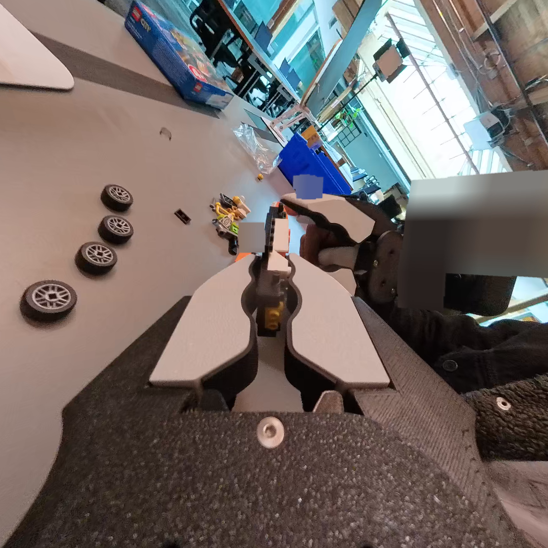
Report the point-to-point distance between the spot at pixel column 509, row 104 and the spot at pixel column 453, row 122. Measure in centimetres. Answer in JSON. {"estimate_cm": 115.4}
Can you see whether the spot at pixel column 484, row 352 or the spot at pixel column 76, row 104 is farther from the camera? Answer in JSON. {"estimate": "spot at pixel column 484, row 352"}
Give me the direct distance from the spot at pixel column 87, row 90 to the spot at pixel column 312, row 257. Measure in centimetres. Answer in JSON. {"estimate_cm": 29.0}
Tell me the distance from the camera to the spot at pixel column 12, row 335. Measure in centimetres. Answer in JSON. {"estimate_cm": 10.8}
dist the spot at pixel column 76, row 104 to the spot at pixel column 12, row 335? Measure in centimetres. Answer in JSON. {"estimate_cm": 22.3}
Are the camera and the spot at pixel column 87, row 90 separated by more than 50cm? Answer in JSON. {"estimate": false}
